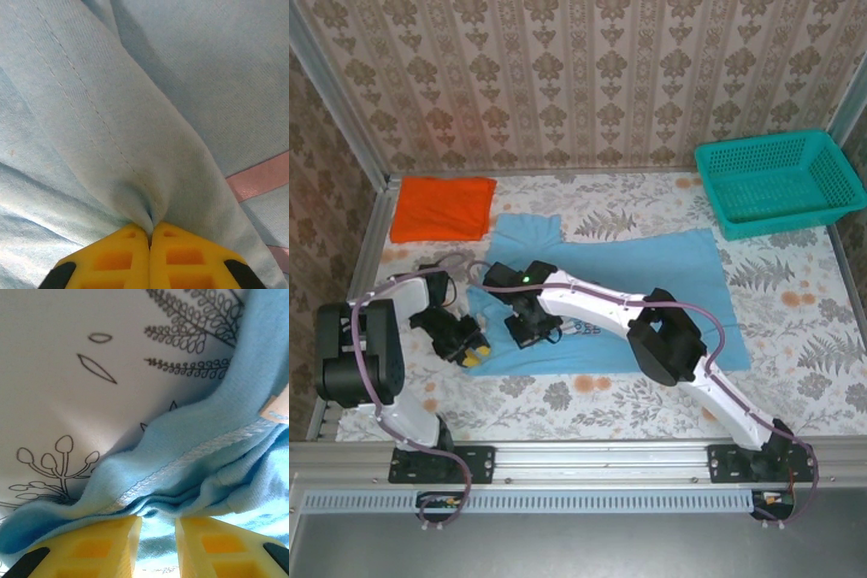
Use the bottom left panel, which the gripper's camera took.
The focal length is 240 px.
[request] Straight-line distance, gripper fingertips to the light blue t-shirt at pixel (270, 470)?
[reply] 4.7 centimeters
